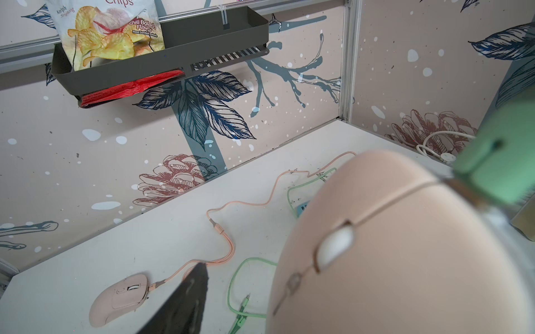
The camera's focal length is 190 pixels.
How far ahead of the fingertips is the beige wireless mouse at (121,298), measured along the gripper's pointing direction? 5.8 inches
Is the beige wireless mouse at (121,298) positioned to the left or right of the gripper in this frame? left
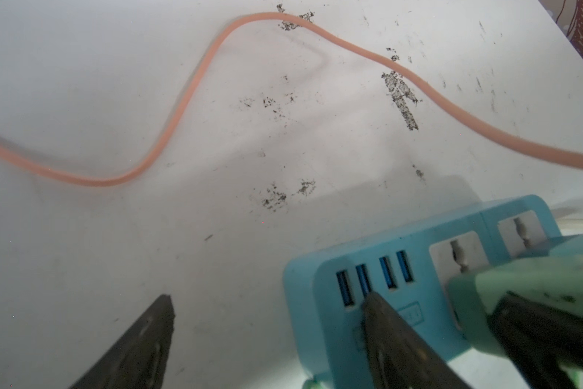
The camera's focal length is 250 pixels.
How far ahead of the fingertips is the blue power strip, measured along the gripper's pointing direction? 0.7 inches
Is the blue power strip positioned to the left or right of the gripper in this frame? right
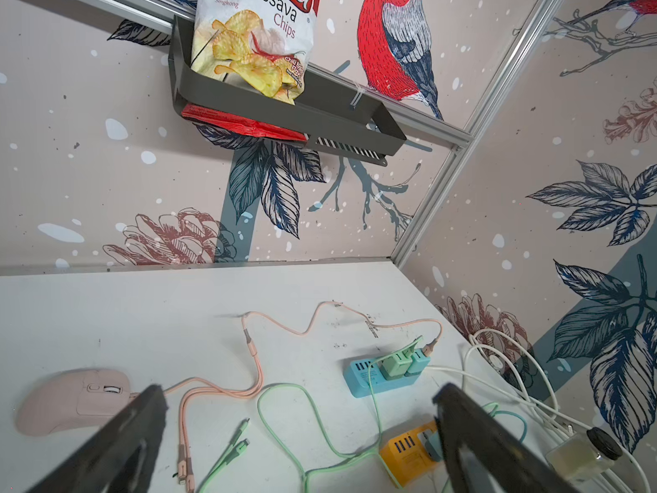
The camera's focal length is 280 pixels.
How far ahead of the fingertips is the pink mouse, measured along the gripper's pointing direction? 5.9 inches
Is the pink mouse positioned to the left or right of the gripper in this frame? left
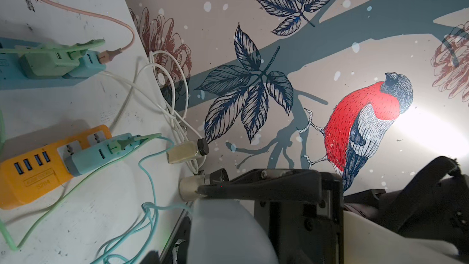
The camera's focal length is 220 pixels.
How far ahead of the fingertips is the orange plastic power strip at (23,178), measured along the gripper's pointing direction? 5.0 inches
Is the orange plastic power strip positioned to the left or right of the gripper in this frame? left
